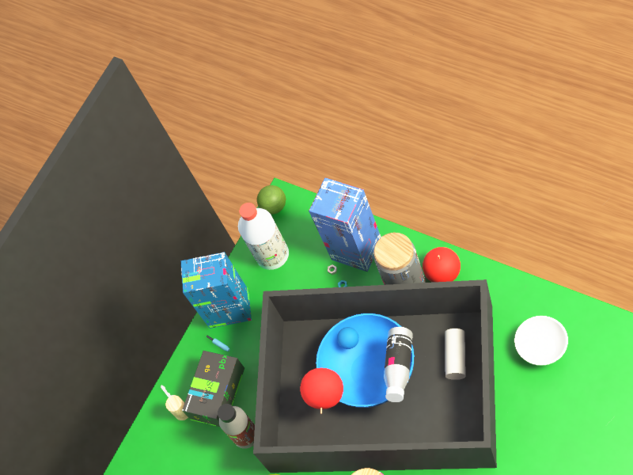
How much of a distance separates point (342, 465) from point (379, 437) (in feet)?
0.296

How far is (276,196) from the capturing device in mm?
2416

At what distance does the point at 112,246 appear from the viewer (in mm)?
2572

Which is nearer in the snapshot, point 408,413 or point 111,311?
point 408,413

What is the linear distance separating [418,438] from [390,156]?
125.1 centimetres

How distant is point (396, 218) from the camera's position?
322.4 cm

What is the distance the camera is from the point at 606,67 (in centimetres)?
329.1

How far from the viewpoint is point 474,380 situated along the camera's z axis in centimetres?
221.9

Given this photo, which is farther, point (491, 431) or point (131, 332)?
point (131, 332)

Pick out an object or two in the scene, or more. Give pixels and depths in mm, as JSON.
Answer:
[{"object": "cylinder", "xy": [176, 407], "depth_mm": 2262}, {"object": "box", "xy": [213, 387], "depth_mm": 2262}]

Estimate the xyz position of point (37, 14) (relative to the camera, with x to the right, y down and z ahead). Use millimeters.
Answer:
(-843, -673, 3788)

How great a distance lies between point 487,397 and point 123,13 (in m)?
2.070

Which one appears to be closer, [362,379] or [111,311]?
[362,379]

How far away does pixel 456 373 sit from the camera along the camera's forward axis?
7.209ft

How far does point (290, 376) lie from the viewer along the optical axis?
229.6 centimetres

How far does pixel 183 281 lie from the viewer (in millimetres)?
2238

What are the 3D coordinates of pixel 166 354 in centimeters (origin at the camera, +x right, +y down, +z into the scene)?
(-35.3, 27.5, 295.2)

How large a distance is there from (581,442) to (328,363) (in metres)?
0.464
